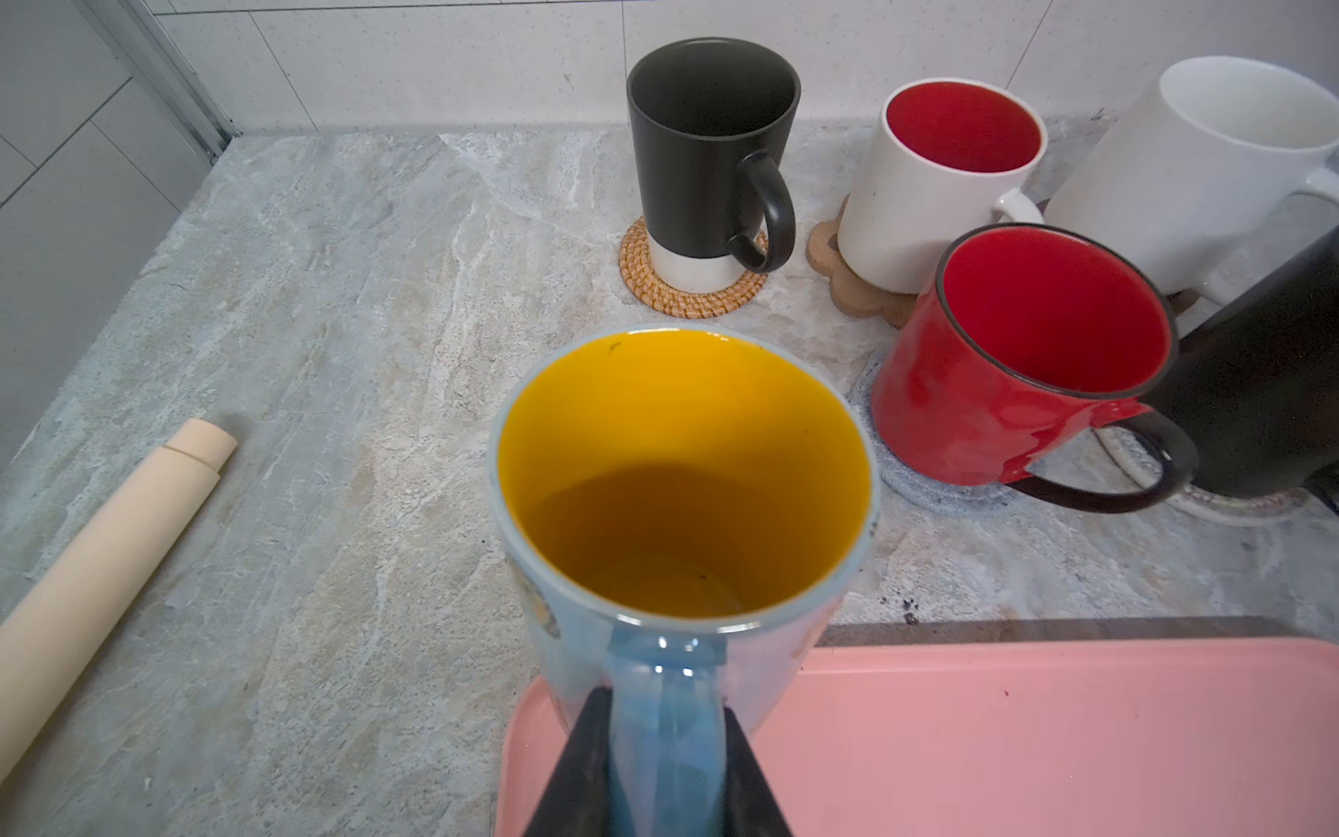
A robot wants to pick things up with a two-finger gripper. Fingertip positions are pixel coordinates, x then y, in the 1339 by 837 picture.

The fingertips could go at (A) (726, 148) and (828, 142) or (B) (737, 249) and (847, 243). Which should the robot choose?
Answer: A

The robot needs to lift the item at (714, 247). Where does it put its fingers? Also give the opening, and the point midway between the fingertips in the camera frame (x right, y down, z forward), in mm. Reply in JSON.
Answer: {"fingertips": [[632, 190], [799, 177]], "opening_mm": 90, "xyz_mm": [36, -131, 252]}

